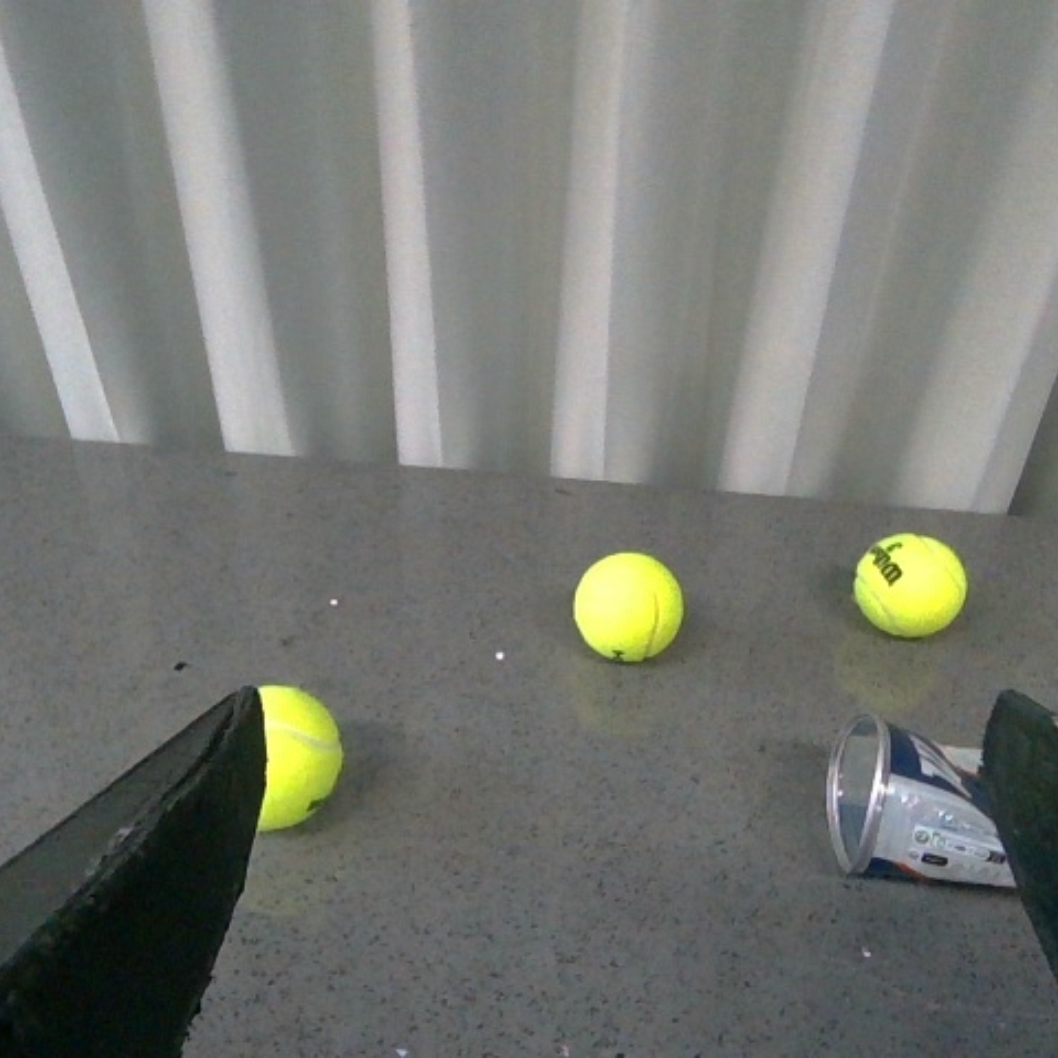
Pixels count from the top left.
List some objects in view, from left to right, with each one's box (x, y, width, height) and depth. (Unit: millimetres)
yellow tennis ball: [258, 685, 86, 146]; 412 mm
yellow tennis ball: [573, 553, 110, 108]; 525 mm
yellow tennis ball: [853, 533, 115, 106]; 560 mm

